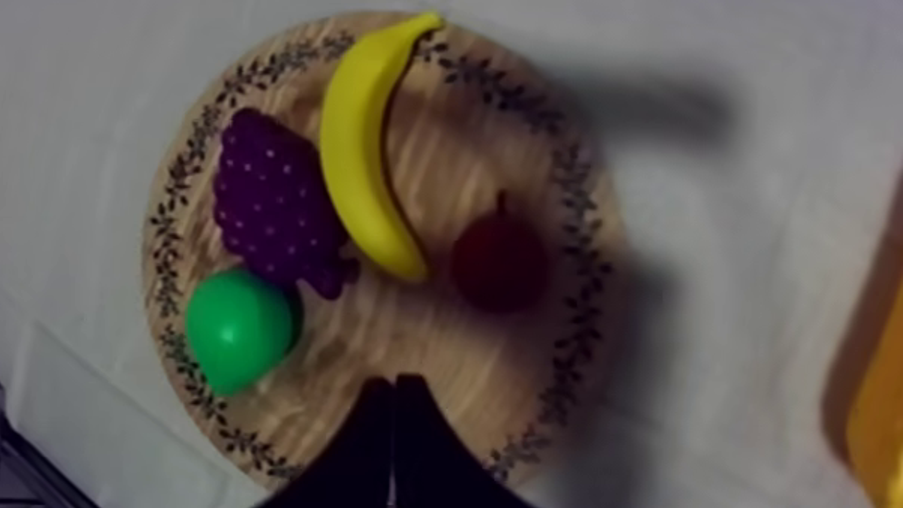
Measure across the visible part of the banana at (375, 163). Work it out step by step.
Actual size ≈ 12.8 cm
Edges: (370, 258), (384, 28)
Size in the image = √((384 - 370)² + (258 - 28)²) = 230 px
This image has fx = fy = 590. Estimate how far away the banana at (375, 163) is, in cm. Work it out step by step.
Distance = focal length · actual size / size in the image = 590 · 12.8 / 230 = 32.8 cm
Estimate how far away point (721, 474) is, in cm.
28.8
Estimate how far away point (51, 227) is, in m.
0.42
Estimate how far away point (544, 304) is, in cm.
30.7
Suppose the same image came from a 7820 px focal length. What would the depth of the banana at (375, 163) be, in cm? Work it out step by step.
Distance = focal length · actual size / size in the image = 7820 · 12.8 / 230 = 435.2 cm
